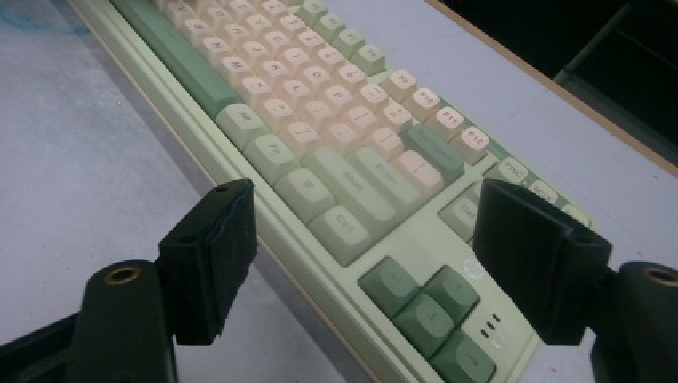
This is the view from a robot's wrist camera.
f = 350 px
[request] Would you mind estimating how wide the Ctrl key seen at x=342, y=235 is? Tell me briefly.
[reply] I'd say 0.9 inches.
[request] How far off is the Ctrl key seen at x=342, y=235 from whoever took this picture? Tell me briefly.
[reply] Roughly 5.5 inches from the viewpoint.
[request] camera to the keyboard distance pls
Tell me briefly.
[reply] About 7.3 inches from the camera.
[request] From this vantage point, how far off is the green space bar? Tell me briefly.
[reply] The depth is 6.9 inches.
